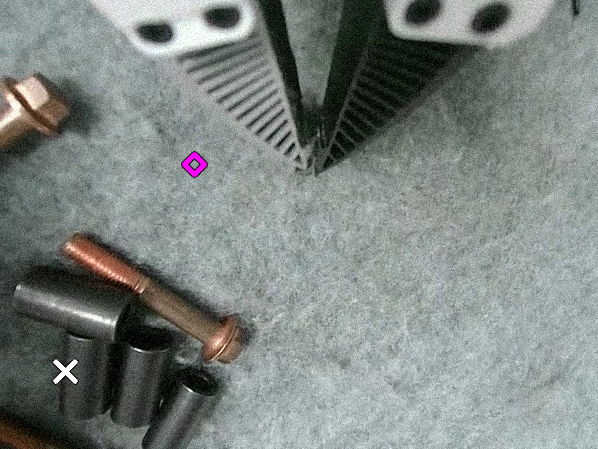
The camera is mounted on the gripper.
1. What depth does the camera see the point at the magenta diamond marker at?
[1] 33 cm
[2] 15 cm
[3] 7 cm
2
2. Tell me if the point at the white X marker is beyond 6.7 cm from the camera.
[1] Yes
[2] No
1
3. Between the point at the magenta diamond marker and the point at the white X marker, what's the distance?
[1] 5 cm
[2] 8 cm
2
